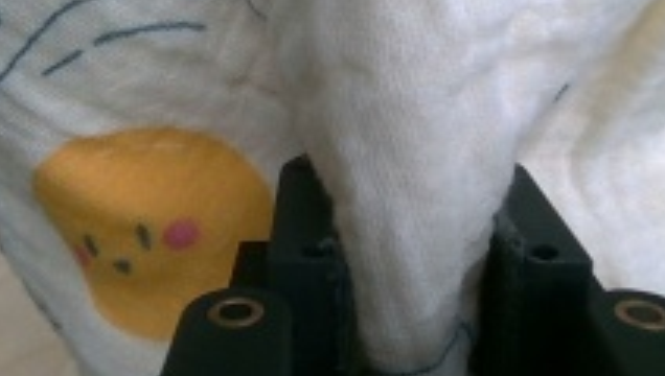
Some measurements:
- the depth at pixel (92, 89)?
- 95 mm
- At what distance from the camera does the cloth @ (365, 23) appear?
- 79 mm
